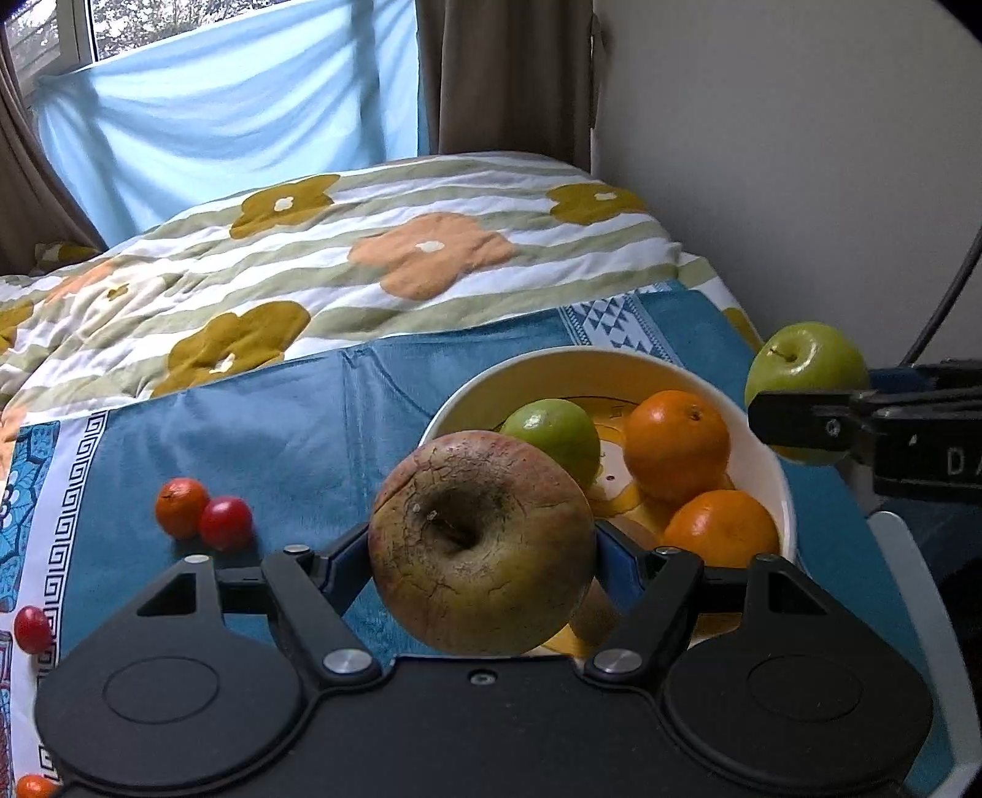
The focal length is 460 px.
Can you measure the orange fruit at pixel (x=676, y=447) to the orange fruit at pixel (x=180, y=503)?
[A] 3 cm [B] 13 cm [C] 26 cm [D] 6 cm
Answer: C
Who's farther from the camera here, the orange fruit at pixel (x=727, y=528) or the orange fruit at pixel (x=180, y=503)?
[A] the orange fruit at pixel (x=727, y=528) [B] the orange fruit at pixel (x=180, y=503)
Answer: B
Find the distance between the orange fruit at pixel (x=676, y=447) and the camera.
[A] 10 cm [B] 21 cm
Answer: B
